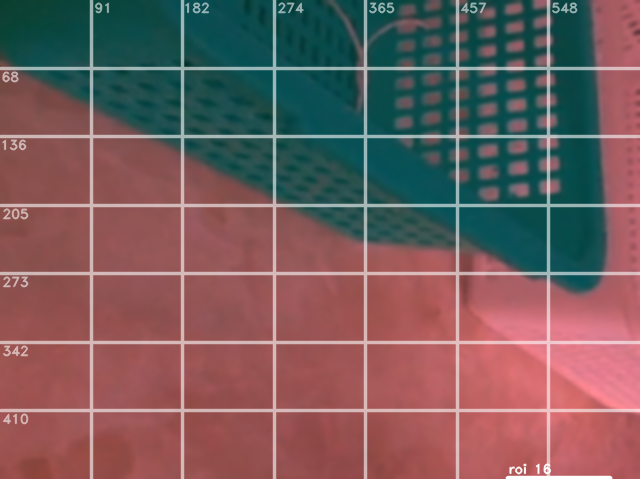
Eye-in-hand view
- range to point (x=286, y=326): 37.3 cm
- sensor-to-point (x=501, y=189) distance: 39.9 cm
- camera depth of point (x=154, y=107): 28.9 cm
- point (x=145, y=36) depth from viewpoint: 23.5 cm
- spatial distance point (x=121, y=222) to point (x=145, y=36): 9.6 cm
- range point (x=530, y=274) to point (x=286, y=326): 10.0 cm
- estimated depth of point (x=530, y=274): 33.0 cm
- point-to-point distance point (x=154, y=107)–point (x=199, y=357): 9.3 cm
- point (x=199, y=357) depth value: 33.4 cm
